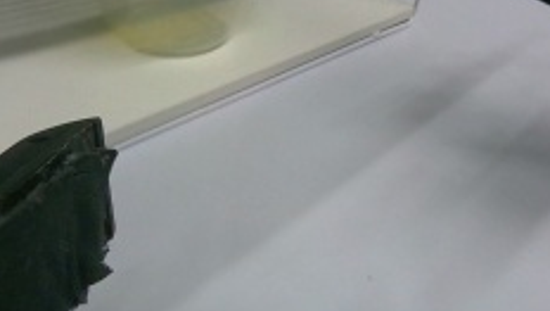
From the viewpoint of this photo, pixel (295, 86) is 13 inches away.
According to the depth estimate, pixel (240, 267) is 9 inches from the camera.
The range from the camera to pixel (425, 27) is 17 inches.
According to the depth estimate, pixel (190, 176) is 10 inches from the camera.
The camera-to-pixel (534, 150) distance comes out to 12 inches.
